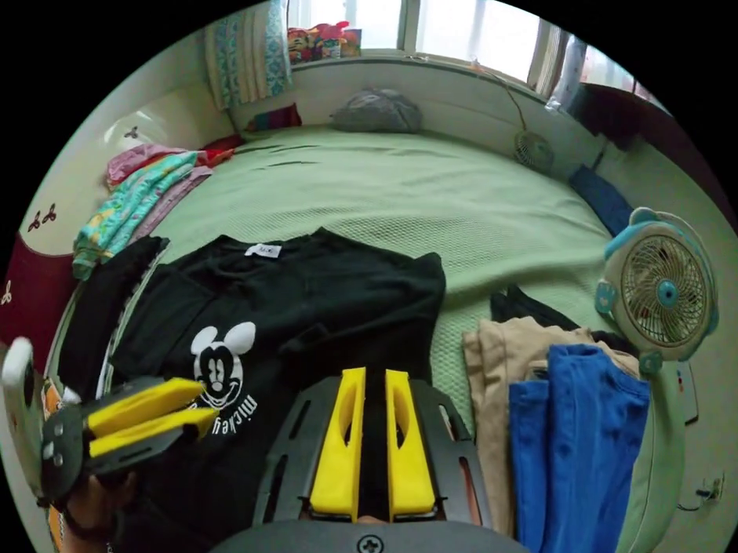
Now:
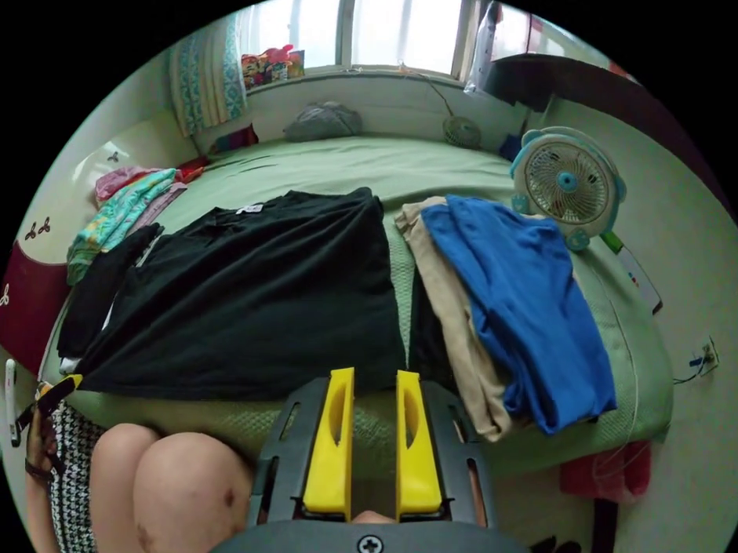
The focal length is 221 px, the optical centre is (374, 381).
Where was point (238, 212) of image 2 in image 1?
[248, 251]
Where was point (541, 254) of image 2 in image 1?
[616, 442]
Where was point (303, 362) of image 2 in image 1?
out of view
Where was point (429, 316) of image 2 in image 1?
hidden
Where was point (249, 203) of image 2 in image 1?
[265, 236]
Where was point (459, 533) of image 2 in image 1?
on the gripper
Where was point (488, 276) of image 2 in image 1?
[542, 546]
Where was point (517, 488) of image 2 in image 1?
out of view
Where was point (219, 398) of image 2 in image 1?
out of view
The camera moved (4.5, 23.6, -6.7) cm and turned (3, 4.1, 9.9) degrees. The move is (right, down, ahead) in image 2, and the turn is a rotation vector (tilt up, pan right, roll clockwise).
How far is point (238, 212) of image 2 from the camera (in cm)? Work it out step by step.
Match in image 1: (248, 251)
Lens distortion: too large to triangulate
Estimated depth: about 37.9 cm
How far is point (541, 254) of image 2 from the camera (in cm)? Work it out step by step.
Match in image 1: (616, 442)
Lens distortion: too large to triangulate
Estimated depth: about 26.0 cm
